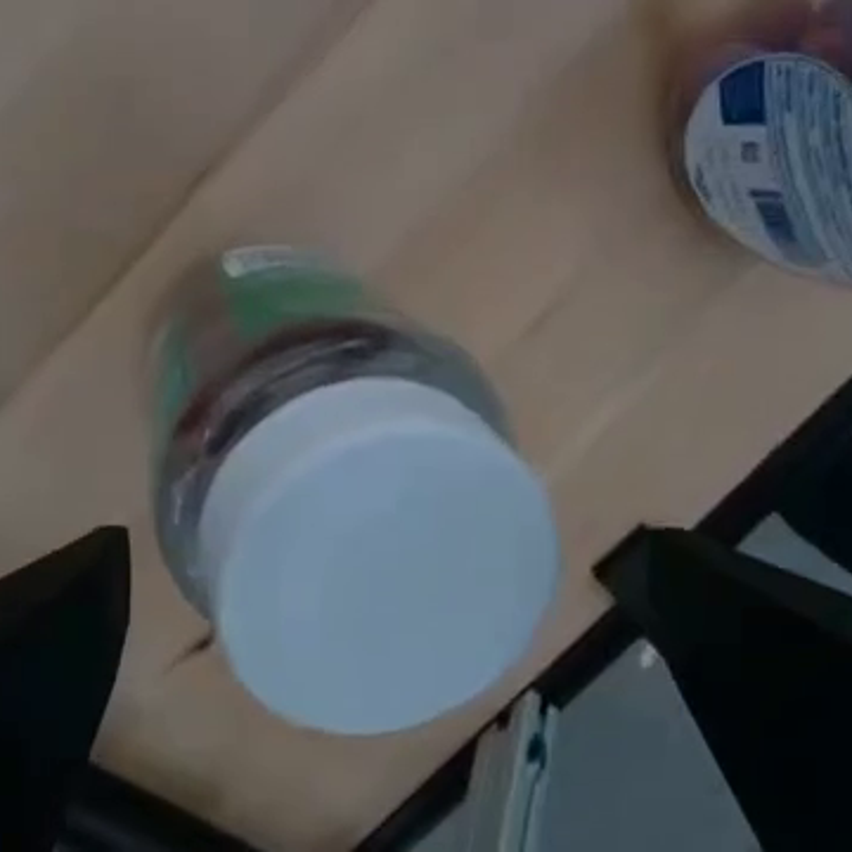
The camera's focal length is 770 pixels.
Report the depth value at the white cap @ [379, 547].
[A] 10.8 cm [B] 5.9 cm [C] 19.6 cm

[A] 10.8 cm

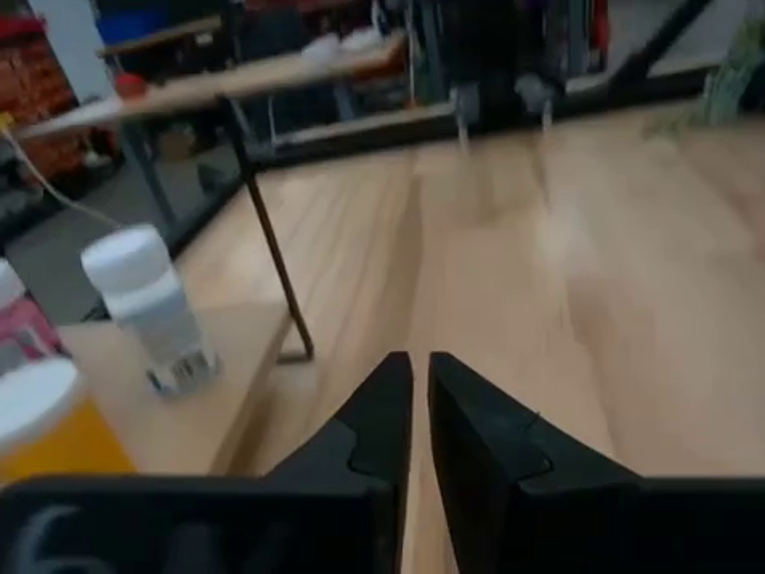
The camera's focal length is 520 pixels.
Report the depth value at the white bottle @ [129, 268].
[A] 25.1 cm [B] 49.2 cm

[A] 25.1 cm

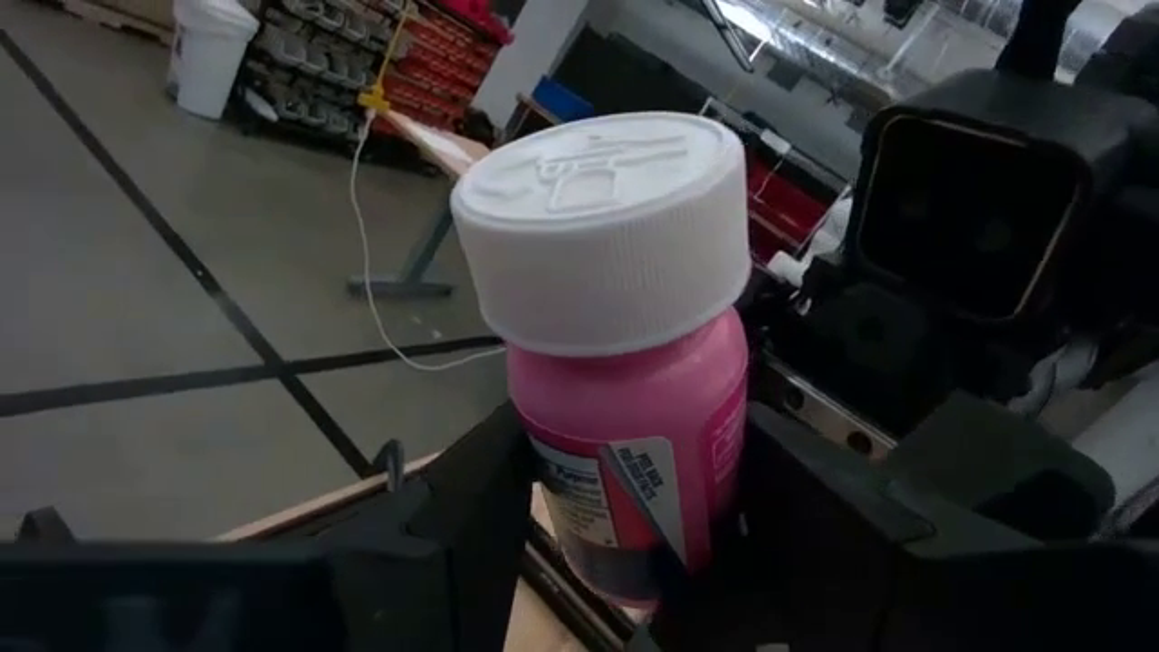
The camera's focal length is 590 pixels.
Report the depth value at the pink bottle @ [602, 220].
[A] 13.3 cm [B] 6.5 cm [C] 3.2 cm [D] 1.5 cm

[B] 6.5 cm

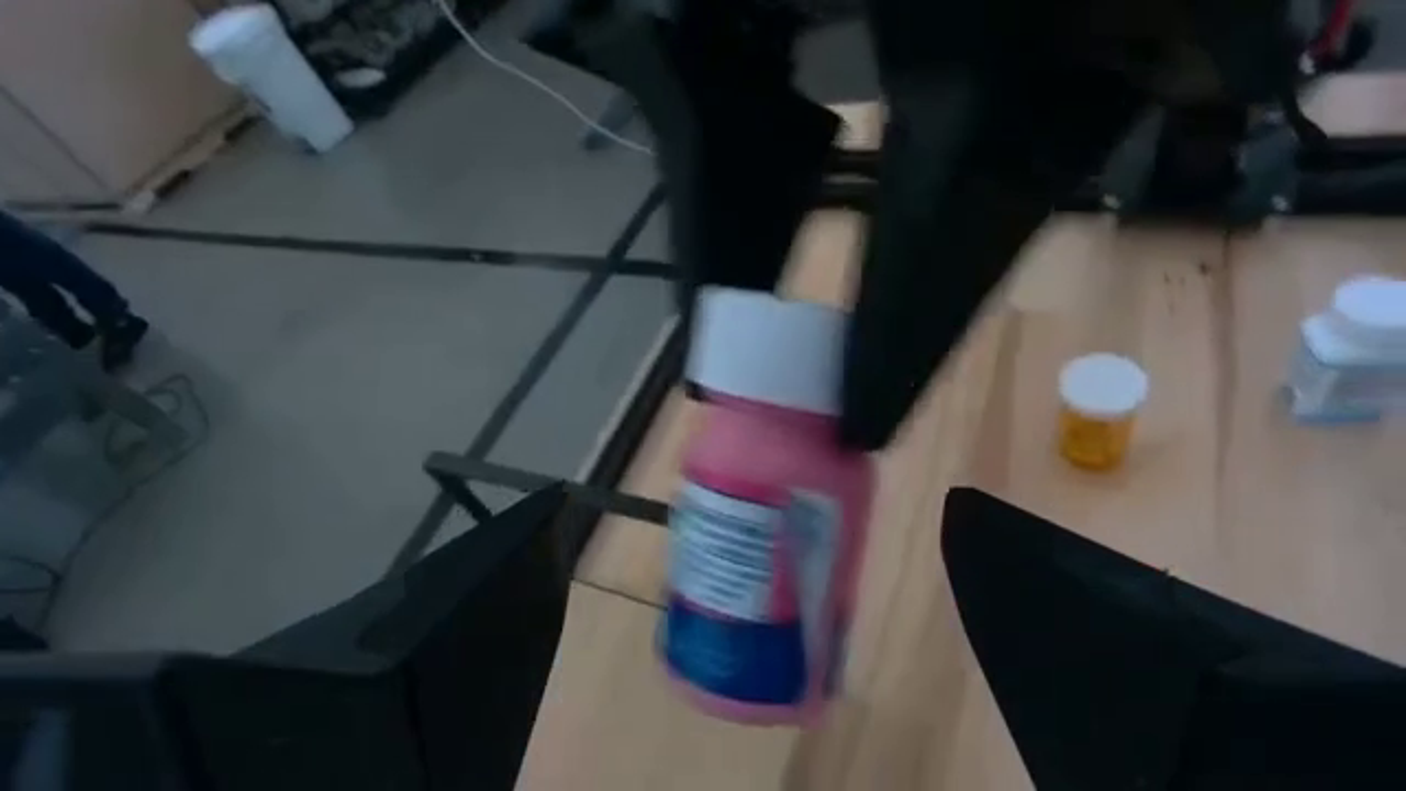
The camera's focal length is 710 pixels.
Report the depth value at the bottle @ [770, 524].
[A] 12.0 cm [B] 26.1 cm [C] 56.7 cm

[A] 12.0 cm

